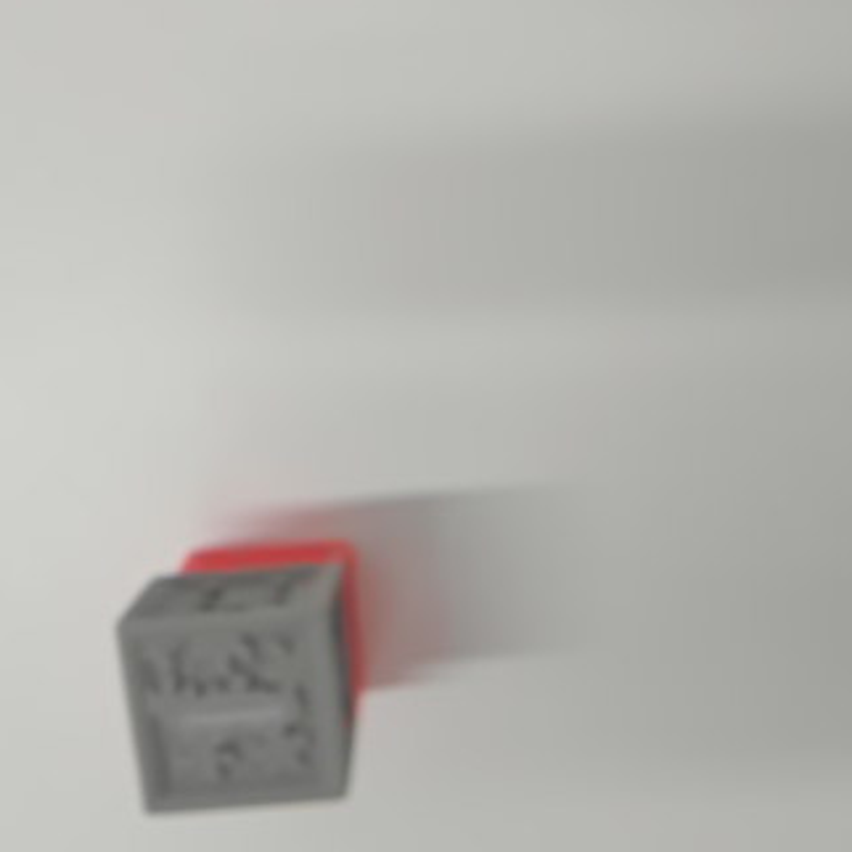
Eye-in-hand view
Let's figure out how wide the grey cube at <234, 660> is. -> approx. 5.7 cm
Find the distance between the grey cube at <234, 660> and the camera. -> approx. 34.5 cm
